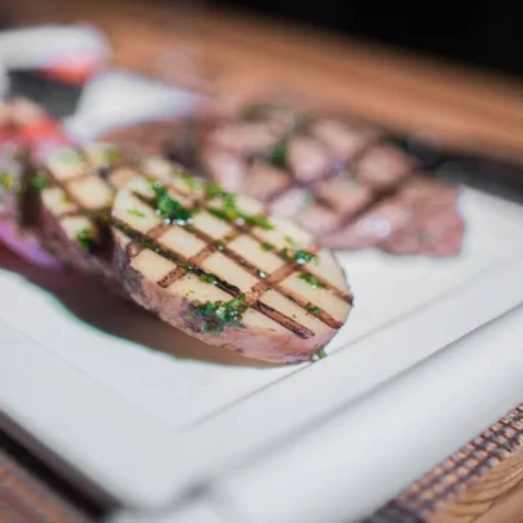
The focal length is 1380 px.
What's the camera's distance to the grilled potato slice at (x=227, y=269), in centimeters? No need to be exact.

39

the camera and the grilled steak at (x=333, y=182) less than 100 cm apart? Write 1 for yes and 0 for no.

1

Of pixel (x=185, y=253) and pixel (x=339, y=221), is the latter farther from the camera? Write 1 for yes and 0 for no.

1

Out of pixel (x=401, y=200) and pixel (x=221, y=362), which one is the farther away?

pixel (x=401, y=200)

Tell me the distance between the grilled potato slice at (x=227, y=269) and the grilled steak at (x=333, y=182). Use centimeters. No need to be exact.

9

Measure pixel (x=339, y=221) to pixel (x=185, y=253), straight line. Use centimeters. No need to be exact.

8

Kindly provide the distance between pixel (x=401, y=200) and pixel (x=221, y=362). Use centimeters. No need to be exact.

11

